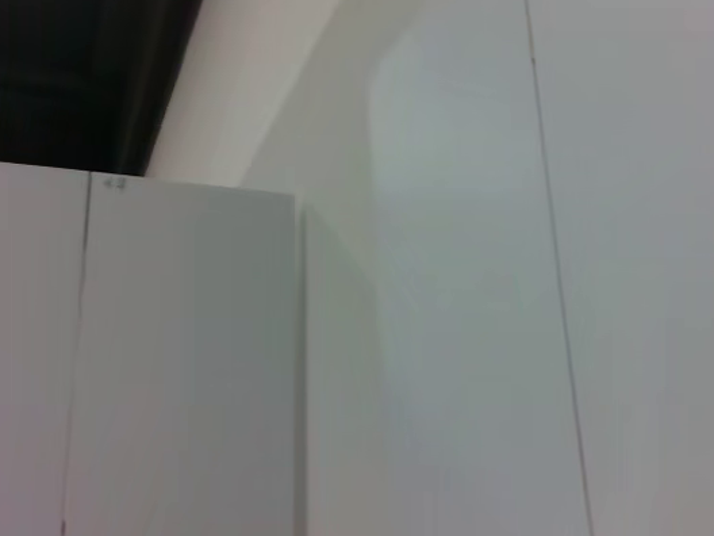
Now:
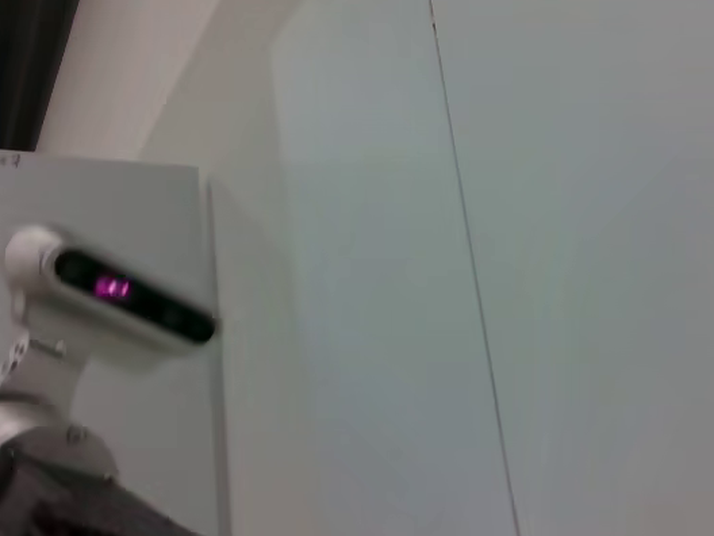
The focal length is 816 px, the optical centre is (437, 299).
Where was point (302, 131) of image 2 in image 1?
[395, 163]
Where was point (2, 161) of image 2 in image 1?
[107, 184]
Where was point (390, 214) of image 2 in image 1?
[481, 249]
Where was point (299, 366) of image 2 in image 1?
[384, 400]
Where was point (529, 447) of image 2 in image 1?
[624, 507]
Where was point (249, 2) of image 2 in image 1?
[349, 33]
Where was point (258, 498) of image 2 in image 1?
[339, 533]
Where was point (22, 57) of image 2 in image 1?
[136, 86]
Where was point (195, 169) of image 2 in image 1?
[291, 197]
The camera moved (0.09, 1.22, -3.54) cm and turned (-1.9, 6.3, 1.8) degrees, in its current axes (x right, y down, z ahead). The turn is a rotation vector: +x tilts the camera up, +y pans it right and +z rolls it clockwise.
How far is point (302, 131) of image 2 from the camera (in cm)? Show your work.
In image 1: (395, 163)
Lens distortion: small
Corrected for the turn = (395, 163) rotated by (1.9, -6.3, -1.8) degrees = (299, 136)
Disparity in y = 136 − 131 = 5 px, too small to triangulate
Depth ≈ 105.7 cm
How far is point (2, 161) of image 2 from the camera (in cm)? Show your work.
In image 1: (107, 184)
Lens distortion: small
Corrected for the turn = (107, 184) rotated by (1.9, -6.3, -1.8) degrees = (-9, 162)
Disparity in x = -9 − 2 = -11 px
Pixels from centre = -9 − 437 = -446 px
Depth = (focal length × move right − pixels from centre × move ahead) / disparity = (816 × 0.09 − (-446) × (-3.54)) / (-11) = (73.44 − 1578.84) / (-11) = -1505.4 / (-11) = 136.9 cm
